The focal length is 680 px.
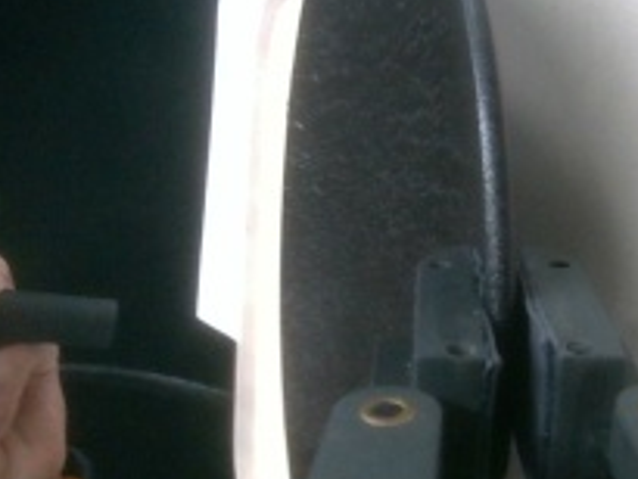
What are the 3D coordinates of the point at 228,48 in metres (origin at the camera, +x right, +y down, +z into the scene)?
(-0.061, -0.134, 0.496)

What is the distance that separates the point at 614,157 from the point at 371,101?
0.206ft

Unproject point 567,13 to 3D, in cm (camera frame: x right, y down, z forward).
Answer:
(5.6, -5.1, 14.5)

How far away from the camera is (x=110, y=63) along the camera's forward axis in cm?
113.7

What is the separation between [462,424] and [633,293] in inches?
2.72

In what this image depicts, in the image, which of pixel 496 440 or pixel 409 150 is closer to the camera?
pixel 496 440

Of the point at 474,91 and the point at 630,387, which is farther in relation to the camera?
the point at 474,91

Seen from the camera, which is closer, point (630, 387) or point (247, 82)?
point (630, 387)

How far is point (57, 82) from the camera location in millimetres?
1121

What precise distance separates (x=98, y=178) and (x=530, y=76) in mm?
1017

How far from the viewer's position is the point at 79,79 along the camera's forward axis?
1126 mm

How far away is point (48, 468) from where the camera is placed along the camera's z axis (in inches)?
13.80

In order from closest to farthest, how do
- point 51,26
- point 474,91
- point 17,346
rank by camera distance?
point 474,91 < point 17,346 < point 51,26

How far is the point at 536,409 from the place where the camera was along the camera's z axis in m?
0.077

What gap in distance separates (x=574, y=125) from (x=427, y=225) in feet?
0.146

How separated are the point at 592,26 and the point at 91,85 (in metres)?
1.085

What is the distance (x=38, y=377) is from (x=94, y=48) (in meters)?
0.898

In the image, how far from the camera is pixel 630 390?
0.069m

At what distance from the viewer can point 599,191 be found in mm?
137

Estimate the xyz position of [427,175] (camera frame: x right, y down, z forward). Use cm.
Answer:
(2.1, -1.2, 12.8)

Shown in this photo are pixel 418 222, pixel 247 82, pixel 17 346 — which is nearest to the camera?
pixel 418 222

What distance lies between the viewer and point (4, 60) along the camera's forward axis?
1.115m

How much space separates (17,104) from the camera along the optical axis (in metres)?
1.106
